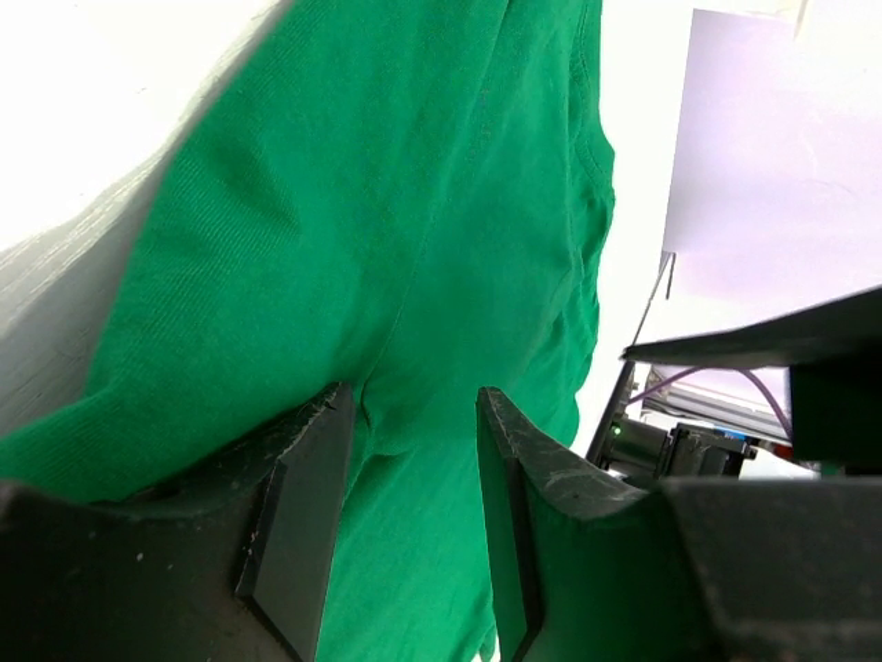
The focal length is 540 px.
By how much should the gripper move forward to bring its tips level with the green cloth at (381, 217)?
0.028 metres
